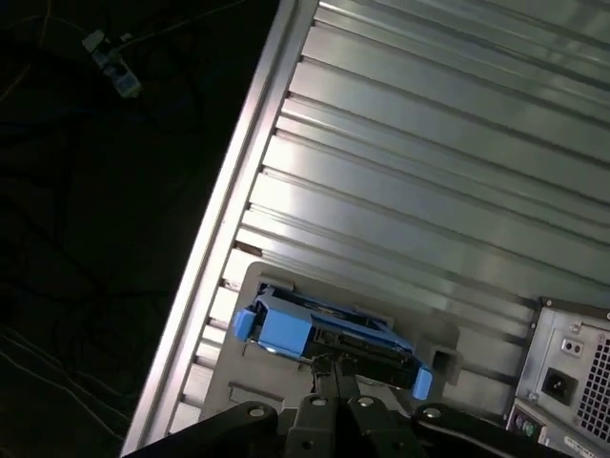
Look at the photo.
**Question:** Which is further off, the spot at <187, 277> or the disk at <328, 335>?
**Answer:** the spot at <187, 277>

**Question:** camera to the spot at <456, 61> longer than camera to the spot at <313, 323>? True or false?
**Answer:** true

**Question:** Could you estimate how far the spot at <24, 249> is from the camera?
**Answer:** 117.3 cm

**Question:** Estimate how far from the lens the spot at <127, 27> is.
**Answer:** 119.7 cm

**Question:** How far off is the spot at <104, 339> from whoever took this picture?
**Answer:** 117.9 cm

